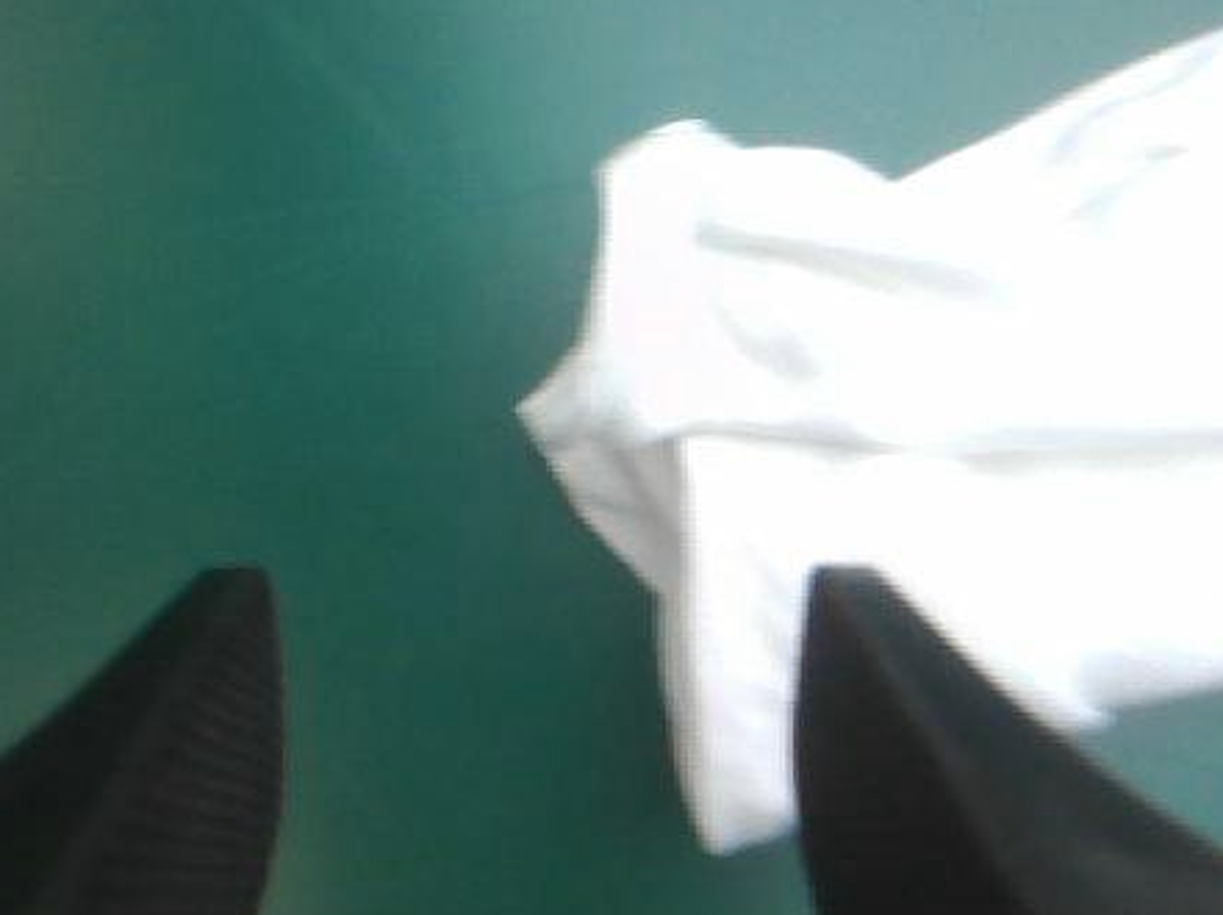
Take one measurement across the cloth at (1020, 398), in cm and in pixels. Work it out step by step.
Physical size ≈ 10.9 cm
Edge pixels: (967, 147), (1090, 721)
Size in pixels = √((1090 - 967)² + (721 - 147)²) = 587 px
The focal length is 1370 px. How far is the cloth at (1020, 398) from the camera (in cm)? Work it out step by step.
Depth = focal length × physical size / size in pixels = 1370 × 10.9 / 587 = 25.4 cm
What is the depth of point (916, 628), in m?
0.103
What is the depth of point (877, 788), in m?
0.096
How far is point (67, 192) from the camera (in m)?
0.303
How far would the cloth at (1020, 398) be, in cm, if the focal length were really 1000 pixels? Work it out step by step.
Depth = focal length × physical size / size in pixels = 1000 × 10.9 / 587 = 18.6 cm
